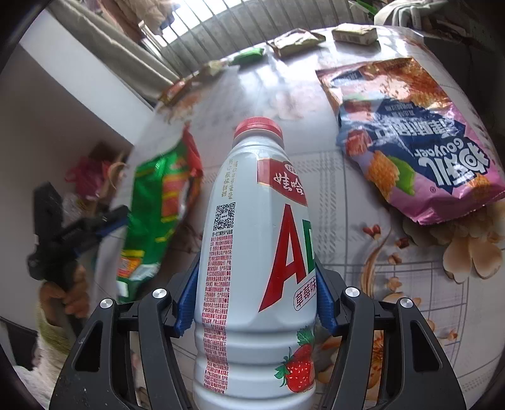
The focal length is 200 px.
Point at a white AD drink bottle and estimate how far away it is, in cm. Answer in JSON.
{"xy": [252, 268], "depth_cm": 7.8}
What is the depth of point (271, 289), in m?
0.074
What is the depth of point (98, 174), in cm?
85.1
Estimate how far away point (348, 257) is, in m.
0.123
